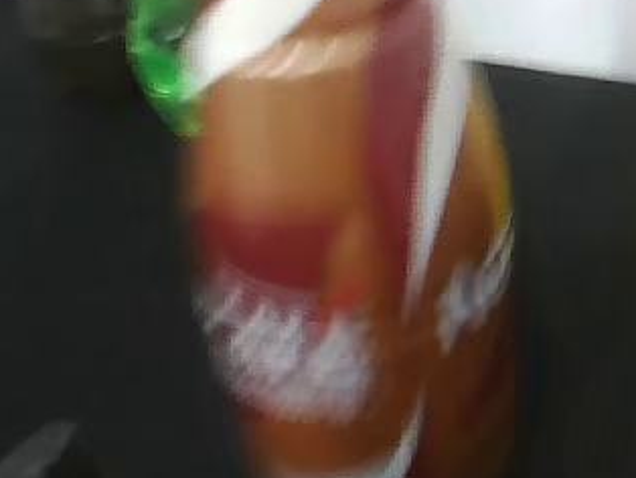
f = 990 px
In the actual world, the coffee @ (345, 248) is how far from the surface at (543, 39), in cm? Roughly is fine. Spell it out. Answer: Twenty-seven centimetres.
I'm wondering how far the surface at (27, 361) is from the surface at (487, 27). Answer in cm. Roughly is fine. Spell it out. Answer: Twenty-three centimetres.
At what distance from the camera does the coffee @ (345, 248) appear, in cm? Roughly is fine. Spell it out. Answer: Seventeen centimetres.
How far away does the surface at (165, 205) sit from the point where this was shot, in cm? Roughly is fine. Spell it out. Answer: Thirty-six centimetres.
Could you check if the surface at (543, 39) is closer to the camera than 100 centimetres? Answer: Yes.
